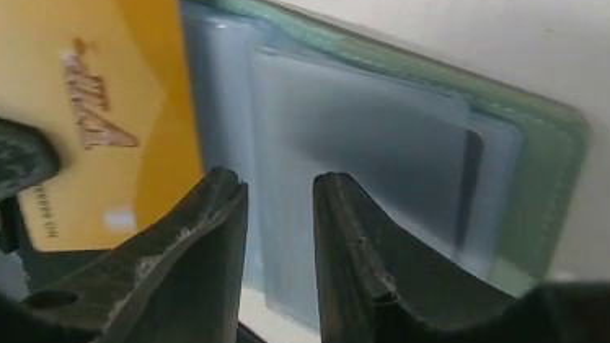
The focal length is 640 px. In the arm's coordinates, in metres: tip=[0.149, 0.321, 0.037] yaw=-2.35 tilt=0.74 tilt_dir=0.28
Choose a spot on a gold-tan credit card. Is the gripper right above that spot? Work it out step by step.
Gold-tan credit card: at (77, 44)
Where the gripper would land: (330, 143)
Offset right in the picture ~ -0.059 m
Offset up in the picture ~ 0.021 m
Picture right, in the arm's axes = (cos(yaw), sin(yaw)) = (cos(-2.35), sin(-2.35)) = (-0.703, -0.711)
Picture up, in the arm's axes = (-sin(yaw), cos(yaw)) = (0.711, -0.703)
Move = offset right * picture right + offset up * picture up = -0.059 * (-0.703, -0.711) + 0.021 * (0.711, -0.703) = (0.056, 0.027) m
Goal = tip + move = (0.149, 0.321) + (0.056, 0.027) = (0.205, 0.348) m
Length of the move = sqrt(0.056**2 + 0.027**2) = 0.062 m
Lined up (within 0.02 m)? 0.062 >= 0.02, so no
